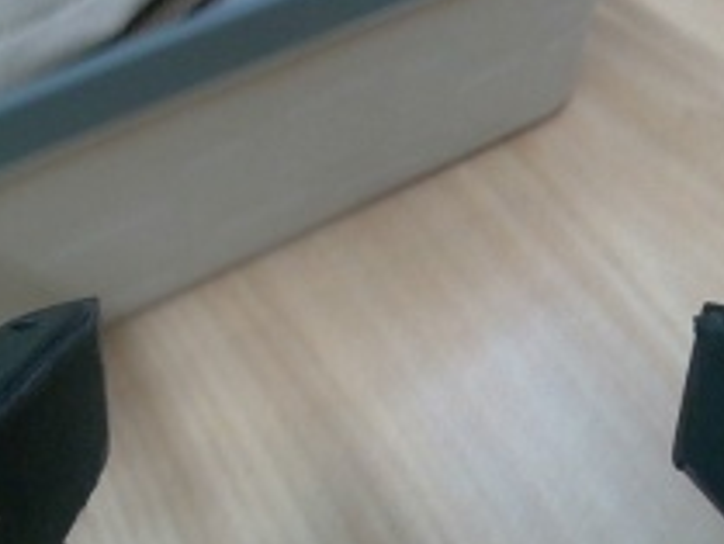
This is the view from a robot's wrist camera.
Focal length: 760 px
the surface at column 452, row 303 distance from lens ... 22.0 centimetres
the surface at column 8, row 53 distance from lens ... 17.7 centimetres
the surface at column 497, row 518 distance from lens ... 18.1 centimetres
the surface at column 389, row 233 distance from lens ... 23.8 centimetres
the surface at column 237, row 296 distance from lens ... 22.7 centimetres
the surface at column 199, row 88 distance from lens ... 17.0 centimetres
